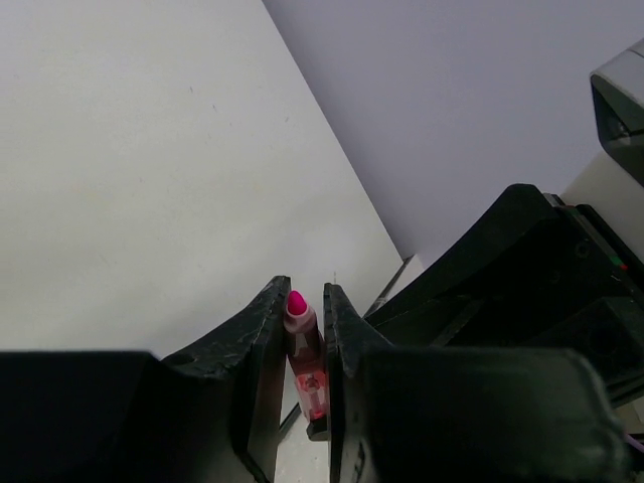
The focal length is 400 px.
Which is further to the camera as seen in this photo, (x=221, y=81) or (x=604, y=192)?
(x=221, y=81)

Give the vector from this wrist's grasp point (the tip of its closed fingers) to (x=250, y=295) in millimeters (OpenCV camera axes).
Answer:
(-79, 42, 316)

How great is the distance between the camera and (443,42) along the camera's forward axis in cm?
64.4

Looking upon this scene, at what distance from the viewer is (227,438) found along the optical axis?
0.061 meters

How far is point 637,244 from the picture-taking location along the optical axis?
0.130 metres

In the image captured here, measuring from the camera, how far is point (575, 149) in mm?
609

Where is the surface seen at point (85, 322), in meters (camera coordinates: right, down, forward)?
(-0.196, 0.064, 0.323)

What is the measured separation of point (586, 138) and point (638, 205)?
575 millimetres

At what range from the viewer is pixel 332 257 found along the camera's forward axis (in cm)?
61.3

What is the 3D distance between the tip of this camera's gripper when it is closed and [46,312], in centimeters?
26.3

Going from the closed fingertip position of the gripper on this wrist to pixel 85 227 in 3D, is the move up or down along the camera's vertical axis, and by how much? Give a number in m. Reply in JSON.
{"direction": "up", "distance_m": 0.032}

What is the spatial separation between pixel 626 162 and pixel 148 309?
0.365 meters

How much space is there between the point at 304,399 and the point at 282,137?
528 millimetres

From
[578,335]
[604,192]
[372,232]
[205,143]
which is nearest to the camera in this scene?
[578,335]

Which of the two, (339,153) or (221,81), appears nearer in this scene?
(221,81)

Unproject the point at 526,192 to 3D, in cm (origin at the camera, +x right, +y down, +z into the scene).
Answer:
(7.5, -1.9, 14.3)

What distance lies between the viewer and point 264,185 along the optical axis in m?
0.550

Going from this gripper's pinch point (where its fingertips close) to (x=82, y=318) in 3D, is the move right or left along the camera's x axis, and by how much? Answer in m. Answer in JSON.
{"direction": "left", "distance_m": 0.192}

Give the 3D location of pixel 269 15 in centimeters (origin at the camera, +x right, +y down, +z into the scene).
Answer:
(-9.9, -42.9, 73.3)

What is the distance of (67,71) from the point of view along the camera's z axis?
15.21 inches

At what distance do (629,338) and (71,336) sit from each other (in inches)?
13.93

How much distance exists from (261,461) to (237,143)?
502mm

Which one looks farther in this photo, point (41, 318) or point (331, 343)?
point (41, 318)

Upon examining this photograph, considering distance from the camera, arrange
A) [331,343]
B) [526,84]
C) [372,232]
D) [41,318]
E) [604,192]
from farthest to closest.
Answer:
[372,232], [526,84], [41,318], [604,192], [331,343]

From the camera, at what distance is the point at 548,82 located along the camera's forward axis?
0.594 m

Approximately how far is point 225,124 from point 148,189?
0.561 feet

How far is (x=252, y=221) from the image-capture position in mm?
508
